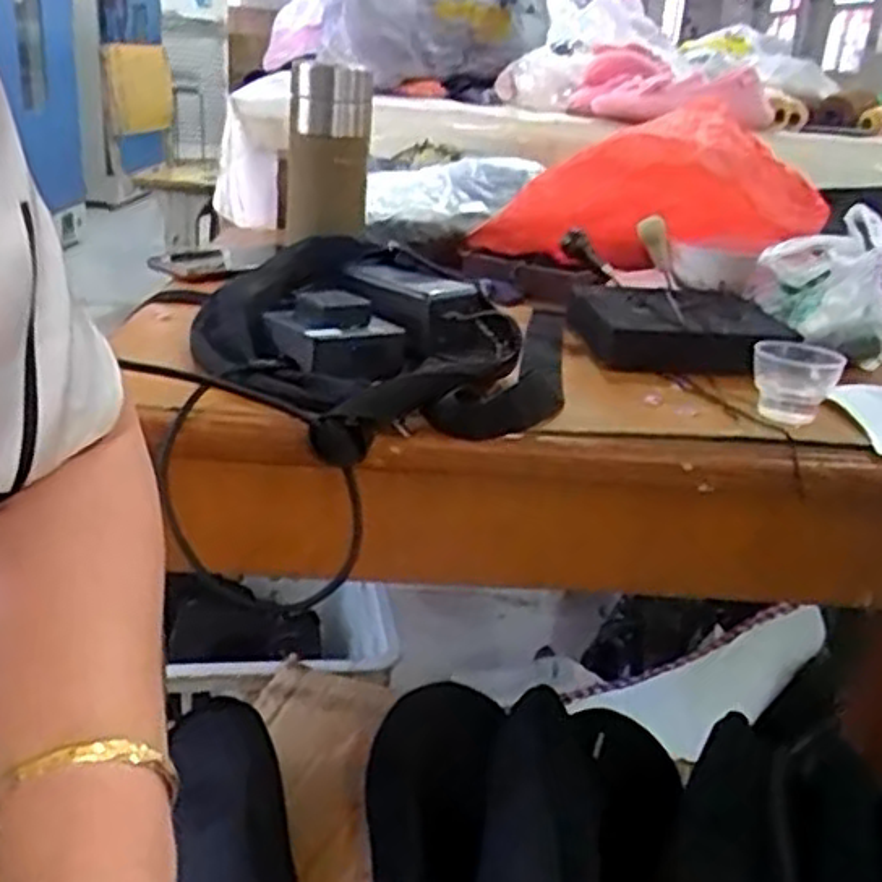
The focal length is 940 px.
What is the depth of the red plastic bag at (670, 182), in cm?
90.8
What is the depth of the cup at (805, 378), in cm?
62.3
